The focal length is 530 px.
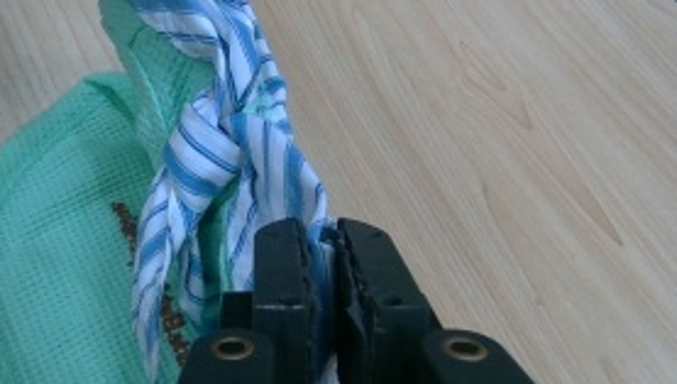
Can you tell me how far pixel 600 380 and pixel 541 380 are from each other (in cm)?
2.8

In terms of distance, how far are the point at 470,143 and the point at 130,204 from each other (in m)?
0.163

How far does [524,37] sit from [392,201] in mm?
148

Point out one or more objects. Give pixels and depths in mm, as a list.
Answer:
- strap (228, 145): 101 mm
- cloth (37, 267): 168 mm

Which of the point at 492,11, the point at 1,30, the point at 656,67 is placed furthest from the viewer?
the point at 656,67

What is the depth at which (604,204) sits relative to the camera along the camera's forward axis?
0.913 feet

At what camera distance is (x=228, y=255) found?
10.0cm

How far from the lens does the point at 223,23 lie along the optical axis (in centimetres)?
11.0

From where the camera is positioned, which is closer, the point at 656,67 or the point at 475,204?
the point at 475,204

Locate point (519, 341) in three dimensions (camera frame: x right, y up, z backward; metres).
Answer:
(0.073, -0.062, -0.224)

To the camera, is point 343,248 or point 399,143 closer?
point 343,248

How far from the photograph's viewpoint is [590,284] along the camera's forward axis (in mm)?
251

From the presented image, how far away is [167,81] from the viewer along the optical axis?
11.7 centimetres

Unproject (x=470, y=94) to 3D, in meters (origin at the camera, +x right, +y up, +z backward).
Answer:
(0.066, 0.049, -0.285)

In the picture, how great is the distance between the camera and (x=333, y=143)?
242 millimetres

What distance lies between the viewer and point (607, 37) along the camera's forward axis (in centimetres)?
34.6

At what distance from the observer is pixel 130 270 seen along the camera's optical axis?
0.178 m

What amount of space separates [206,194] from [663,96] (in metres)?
0.321
